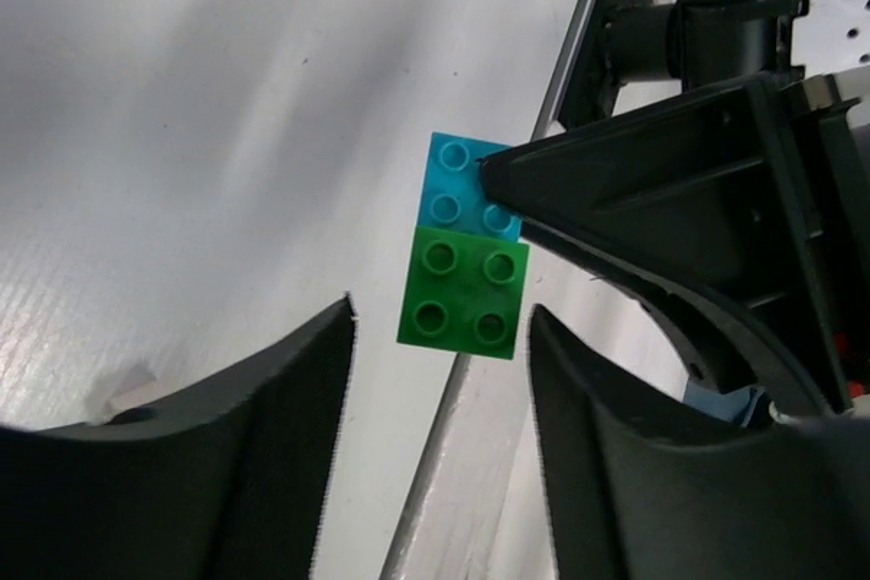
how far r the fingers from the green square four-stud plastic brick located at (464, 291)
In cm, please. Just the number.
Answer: 0.9
